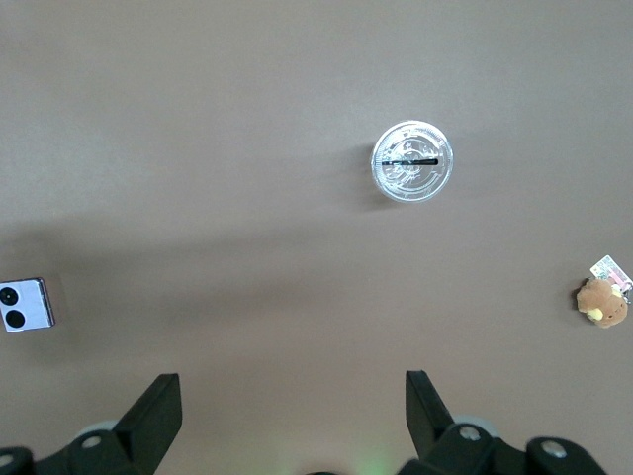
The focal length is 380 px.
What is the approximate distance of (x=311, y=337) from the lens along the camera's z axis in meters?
0.652

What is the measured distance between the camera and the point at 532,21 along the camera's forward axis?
55.1 centimetres

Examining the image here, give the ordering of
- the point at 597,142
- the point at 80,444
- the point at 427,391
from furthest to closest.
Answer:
the point at 597,142
the point at 427,391
the point at 80,444

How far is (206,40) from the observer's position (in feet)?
1.856

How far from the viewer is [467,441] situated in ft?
0.328

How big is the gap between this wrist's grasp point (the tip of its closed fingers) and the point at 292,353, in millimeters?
514

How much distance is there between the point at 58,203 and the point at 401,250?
22.09 inches

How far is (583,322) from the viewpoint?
0.636 m

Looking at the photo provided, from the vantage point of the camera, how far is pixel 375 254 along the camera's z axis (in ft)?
2.042

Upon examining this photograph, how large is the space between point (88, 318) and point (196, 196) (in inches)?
11.41

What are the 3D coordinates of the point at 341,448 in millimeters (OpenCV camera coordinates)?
(41, 381, 691)

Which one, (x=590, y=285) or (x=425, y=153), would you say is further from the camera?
(x=590, y=285)

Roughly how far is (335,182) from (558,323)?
442 millimetres

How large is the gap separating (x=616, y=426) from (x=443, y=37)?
2.373ft

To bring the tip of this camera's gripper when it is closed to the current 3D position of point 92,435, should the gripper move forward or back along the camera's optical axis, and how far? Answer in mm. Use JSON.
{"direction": "back", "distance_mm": 59}

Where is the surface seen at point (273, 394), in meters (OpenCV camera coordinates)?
(-0.080, 0.274, 0.673)

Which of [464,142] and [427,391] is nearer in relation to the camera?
[427,391]

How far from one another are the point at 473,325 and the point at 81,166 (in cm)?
69.0

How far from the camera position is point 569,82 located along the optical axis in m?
0.566

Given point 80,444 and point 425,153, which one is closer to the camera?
point 80,444

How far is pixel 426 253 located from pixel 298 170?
9.68 inches

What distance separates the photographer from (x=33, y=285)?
0.623m

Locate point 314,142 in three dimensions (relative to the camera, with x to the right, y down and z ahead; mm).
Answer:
(-8, -148, 591)

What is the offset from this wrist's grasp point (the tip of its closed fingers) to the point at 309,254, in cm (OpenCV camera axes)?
(-0.5, -3.4, 46.1)

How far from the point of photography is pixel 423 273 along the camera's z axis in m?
0.627

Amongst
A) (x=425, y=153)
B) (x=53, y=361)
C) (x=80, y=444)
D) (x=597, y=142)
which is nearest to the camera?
(x=80, y=444)

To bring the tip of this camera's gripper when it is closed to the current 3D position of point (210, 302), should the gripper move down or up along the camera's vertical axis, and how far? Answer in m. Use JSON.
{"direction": "down", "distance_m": 0.047}
